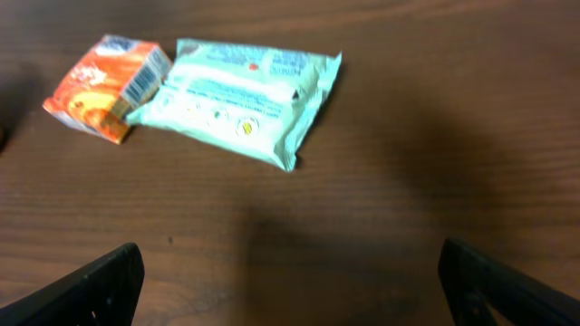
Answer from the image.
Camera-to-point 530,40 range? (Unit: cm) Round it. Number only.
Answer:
18
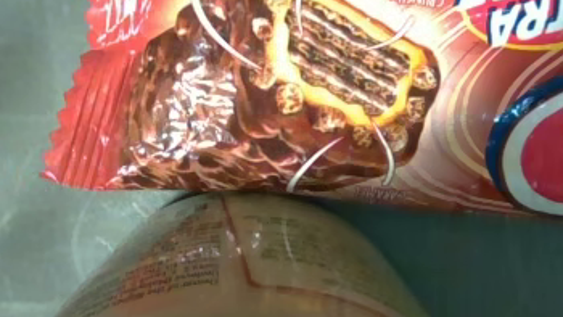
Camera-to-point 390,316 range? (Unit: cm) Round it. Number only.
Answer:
7
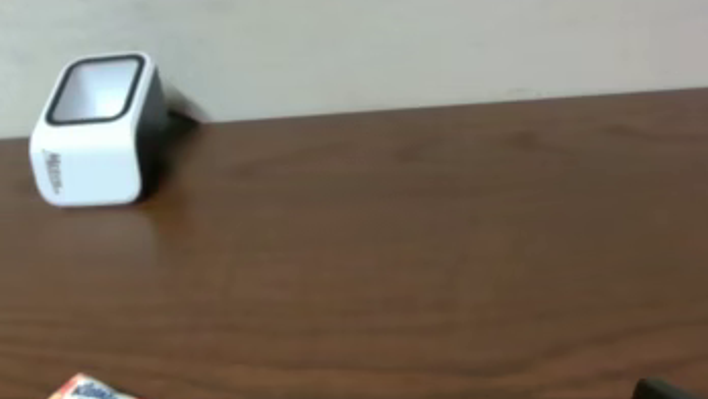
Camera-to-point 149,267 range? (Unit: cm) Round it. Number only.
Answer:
43
